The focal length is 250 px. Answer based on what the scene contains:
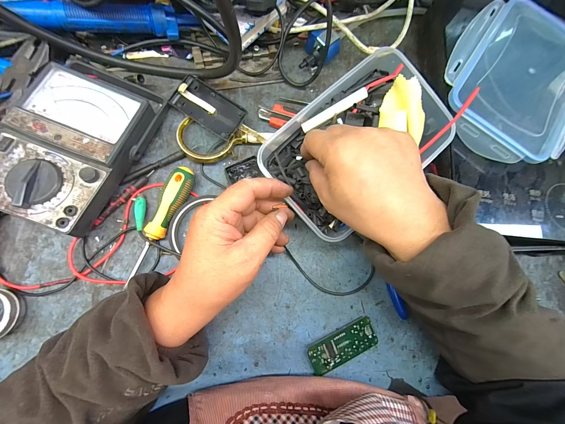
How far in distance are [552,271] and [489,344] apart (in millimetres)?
243

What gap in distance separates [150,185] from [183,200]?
53 millimetres

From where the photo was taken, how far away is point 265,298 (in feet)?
0.997

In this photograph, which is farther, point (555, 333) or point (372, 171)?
point (555, 333)

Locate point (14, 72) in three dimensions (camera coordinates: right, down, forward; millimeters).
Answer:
(-296, -154, 278)

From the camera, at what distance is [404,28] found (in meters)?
0.336

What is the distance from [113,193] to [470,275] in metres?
0.362

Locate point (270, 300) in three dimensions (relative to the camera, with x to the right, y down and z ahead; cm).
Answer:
(-1.4, 10.7, 30.5)

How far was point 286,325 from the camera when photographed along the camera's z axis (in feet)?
0.988

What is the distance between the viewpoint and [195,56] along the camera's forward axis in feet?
1.091

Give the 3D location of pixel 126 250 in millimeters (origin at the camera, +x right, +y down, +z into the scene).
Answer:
(-183, 45, 294)

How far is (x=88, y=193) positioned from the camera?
0.840ft

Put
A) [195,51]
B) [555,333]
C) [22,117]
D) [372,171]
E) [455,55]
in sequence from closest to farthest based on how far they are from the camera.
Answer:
1. [372,171]
2. [555,333]
3. [22,117]
4. [455,55]
5. [195,51]

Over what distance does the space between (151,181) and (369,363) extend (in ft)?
1.137

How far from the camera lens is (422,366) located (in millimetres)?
313

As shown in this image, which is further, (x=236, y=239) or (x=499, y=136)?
(x=499, y=136)

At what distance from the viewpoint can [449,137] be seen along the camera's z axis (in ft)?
0.918

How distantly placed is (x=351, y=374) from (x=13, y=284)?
39.1 cm

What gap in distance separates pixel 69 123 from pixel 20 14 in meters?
0.122

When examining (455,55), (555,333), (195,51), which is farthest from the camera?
(195,51)

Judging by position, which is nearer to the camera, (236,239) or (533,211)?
(236,239)

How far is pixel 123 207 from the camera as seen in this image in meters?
0.301

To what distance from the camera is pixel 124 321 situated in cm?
19.7
